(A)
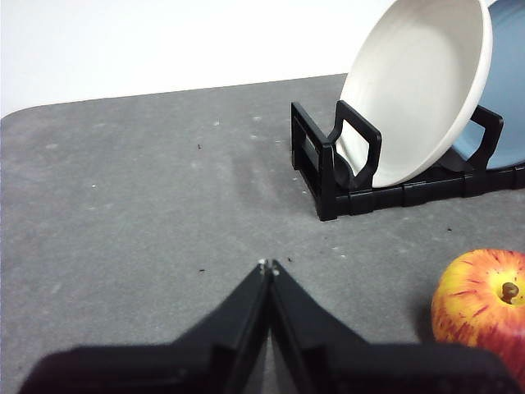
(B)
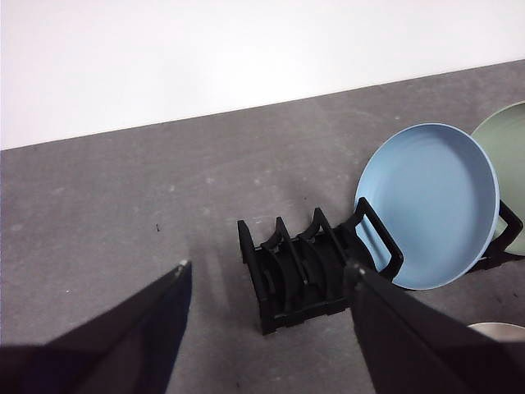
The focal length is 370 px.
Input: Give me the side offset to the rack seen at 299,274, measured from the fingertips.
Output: 3.5 cm right
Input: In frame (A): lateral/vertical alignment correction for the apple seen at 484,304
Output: 10.6 cm right, 4.2 cm down
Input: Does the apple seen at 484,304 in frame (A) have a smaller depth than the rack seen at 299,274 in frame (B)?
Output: Yes
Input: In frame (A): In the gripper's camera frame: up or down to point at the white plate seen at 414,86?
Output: Up
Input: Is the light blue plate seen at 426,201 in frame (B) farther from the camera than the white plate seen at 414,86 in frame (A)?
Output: Yes
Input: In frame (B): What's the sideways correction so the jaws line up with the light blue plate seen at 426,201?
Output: 19.9 cm right
